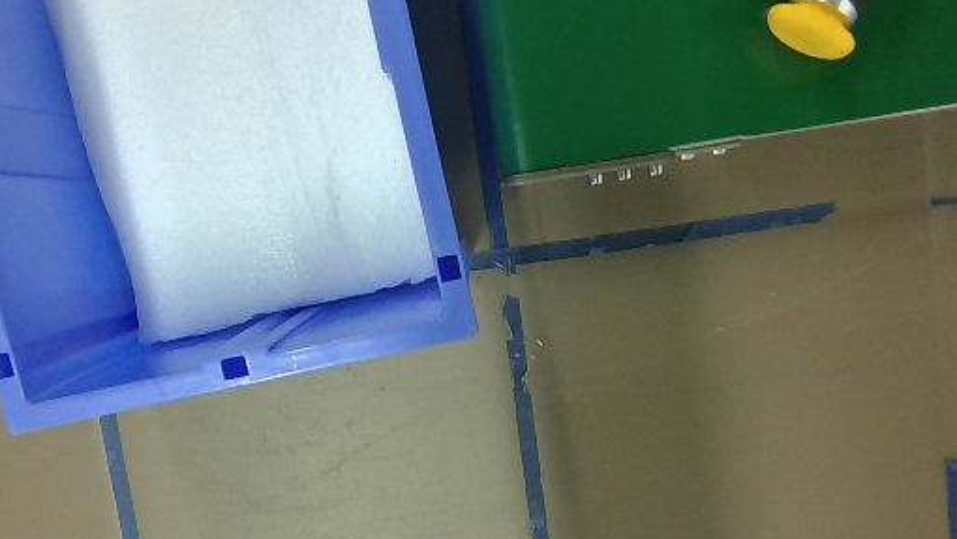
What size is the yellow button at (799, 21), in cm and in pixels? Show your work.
Real span ≈ 3.9 cm
Edges: (771, 7), (852, 48)
Apparent span = sqrt((852 - 771)^2 + (48 - 7)^2) = 91 px
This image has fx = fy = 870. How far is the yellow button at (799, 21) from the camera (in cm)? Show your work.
Distance = focal length * real span / apparent span = 870 * 3.9 / 91 = 37.3 cm
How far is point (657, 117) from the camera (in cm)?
40.3
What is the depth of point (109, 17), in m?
0.44
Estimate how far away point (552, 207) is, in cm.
48.3
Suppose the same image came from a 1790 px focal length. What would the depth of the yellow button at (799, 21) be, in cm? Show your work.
Distance = focal length * real span / apparent span = 1790 * 3.9 / 91 = 76.7 cm
